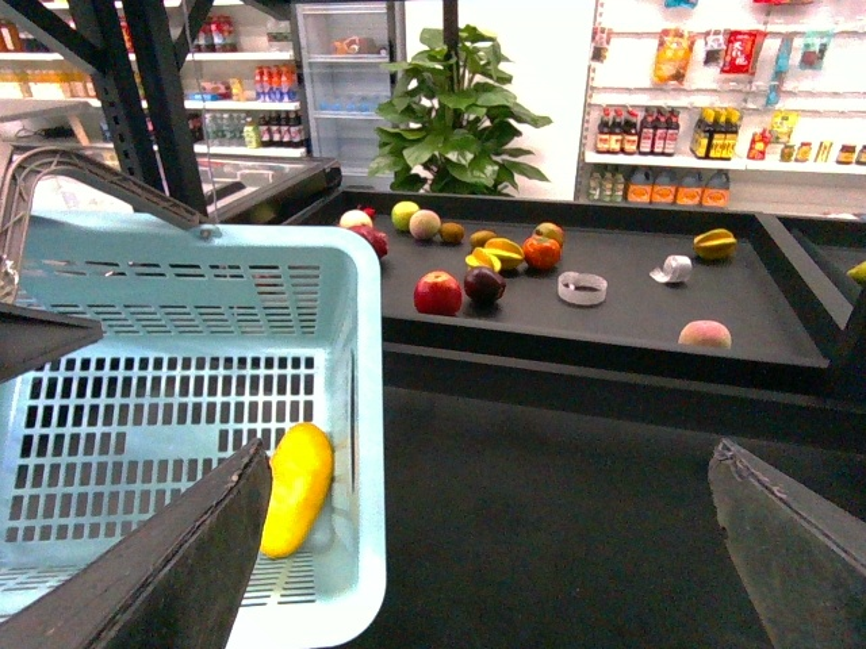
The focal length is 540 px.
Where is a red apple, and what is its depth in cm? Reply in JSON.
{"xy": [437, 290], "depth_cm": 102.9}
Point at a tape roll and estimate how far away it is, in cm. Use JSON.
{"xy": [582, 290], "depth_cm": 112.5}
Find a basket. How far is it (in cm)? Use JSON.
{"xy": [245, 330], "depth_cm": 53.7}
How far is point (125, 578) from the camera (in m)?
0.070
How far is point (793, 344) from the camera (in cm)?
93.8
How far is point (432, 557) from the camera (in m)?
0.589
